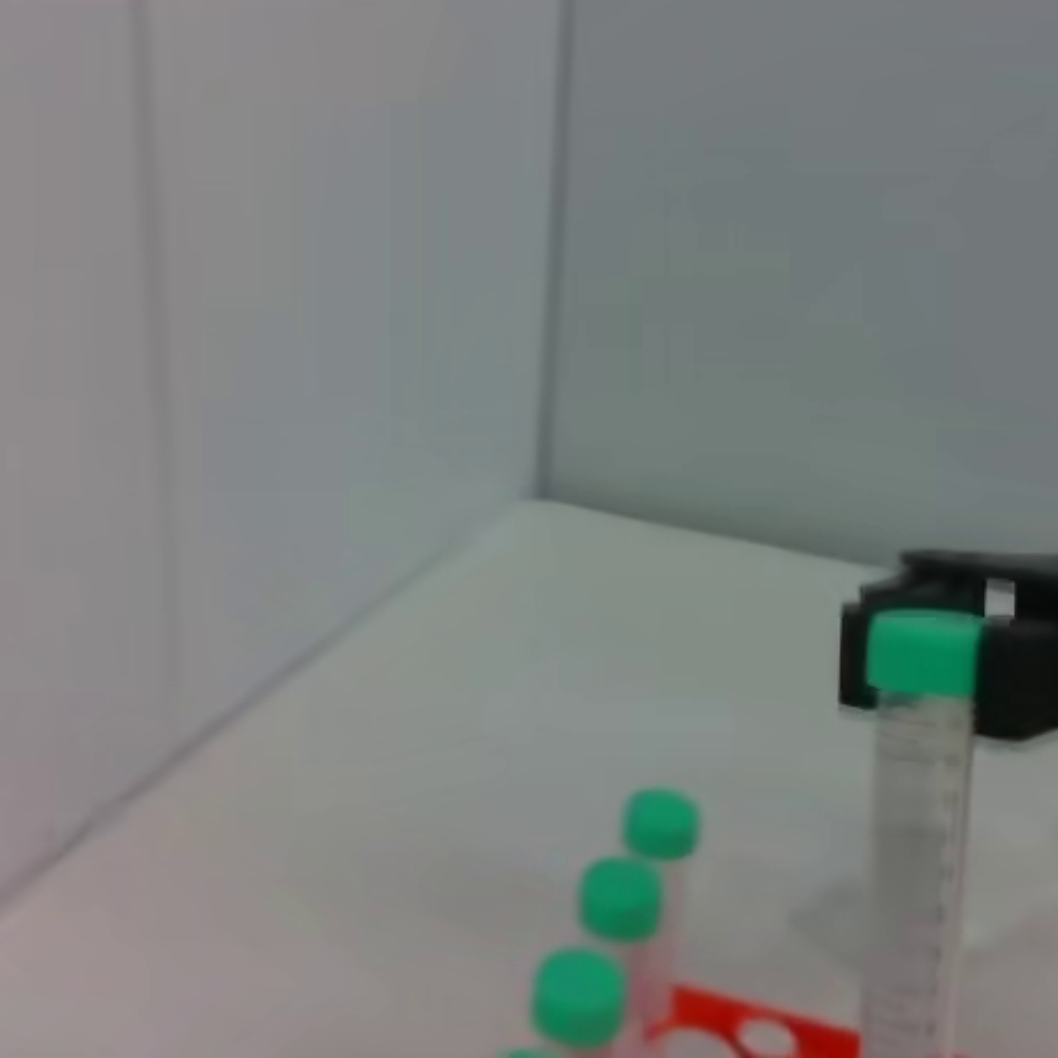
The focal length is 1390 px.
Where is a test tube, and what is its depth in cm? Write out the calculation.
Pixel: (579, 999)
Opposite edges: (533, 1002), (623, 1002)
Size in the image = 623 - 533 = 90 px
Real size ≈ 2.0 cm
Depth = focal length × real size / size in the image = 1390 × 2.0 / 90 = 30.9 cm
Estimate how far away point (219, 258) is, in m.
0.54
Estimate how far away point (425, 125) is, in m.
0.67
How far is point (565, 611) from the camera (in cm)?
77.3
